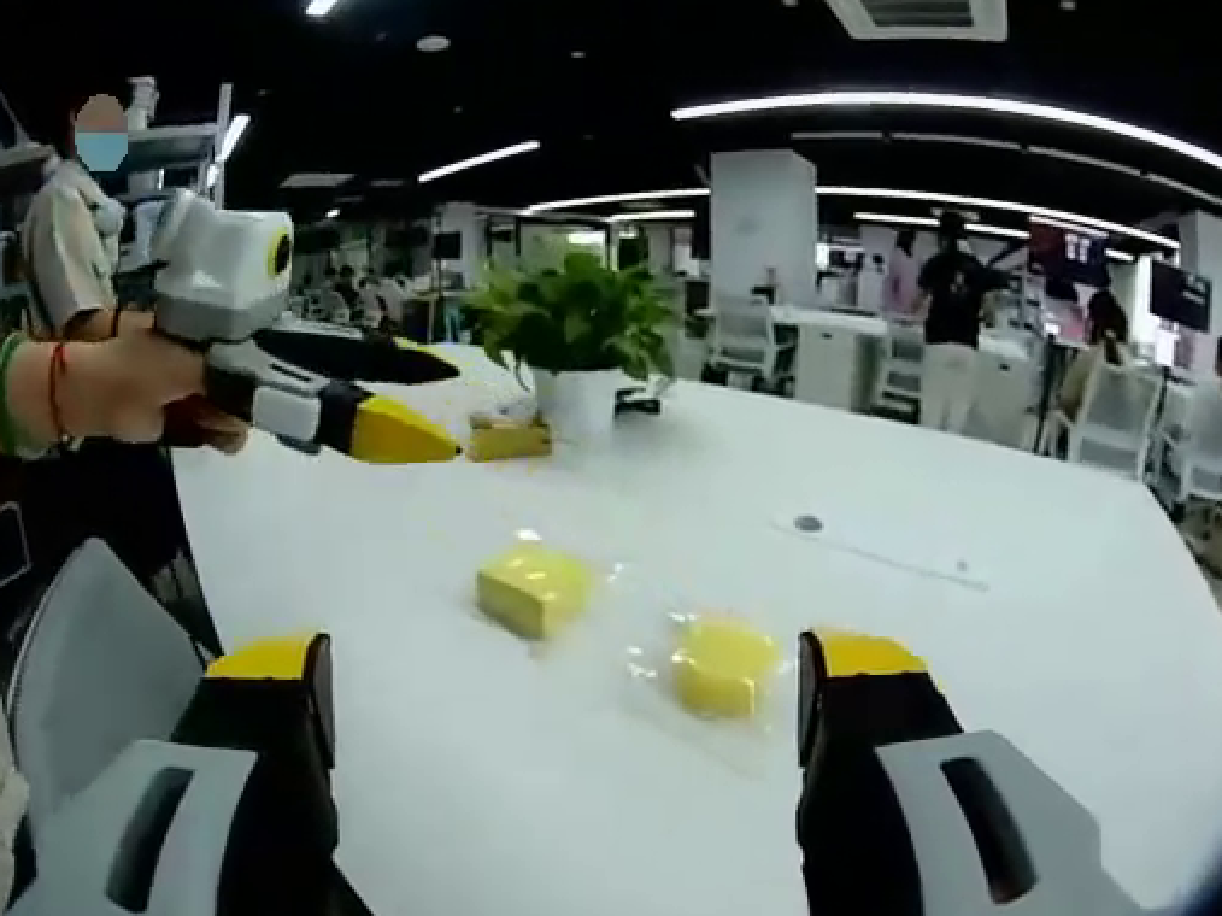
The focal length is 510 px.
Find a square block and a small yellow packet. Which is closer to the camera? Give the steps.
Square block: at (538, 586), depth ≈ 42.0 cm
Small yellow packet: at (507, 439), depth ≈ 80.7 cm
Comparison: 42.0 < 80.7
Closer to the camera: square block
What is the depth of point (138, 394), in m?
0.196
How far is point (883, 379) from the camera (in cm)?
273.1
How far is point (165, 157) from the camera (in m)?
1.757
